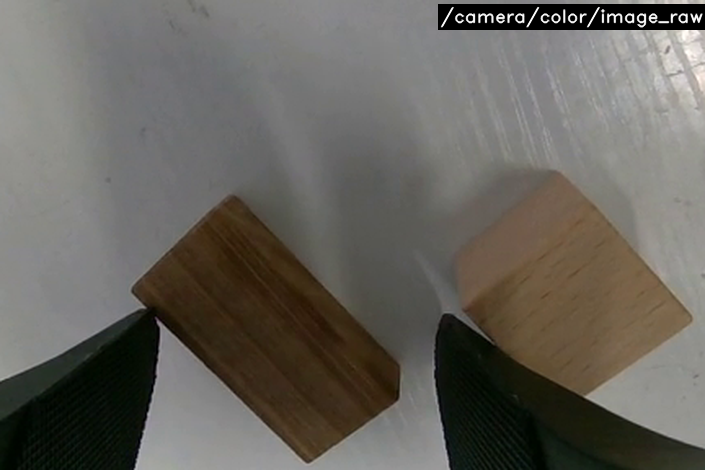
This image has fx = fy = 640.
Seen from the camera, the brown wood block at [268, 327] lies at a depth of 14 cm.
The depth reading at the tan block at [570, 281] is 12 cm.
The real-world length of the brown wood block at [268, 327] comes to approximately 6 cm.
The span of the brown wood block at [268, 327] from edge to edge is 3 cm.
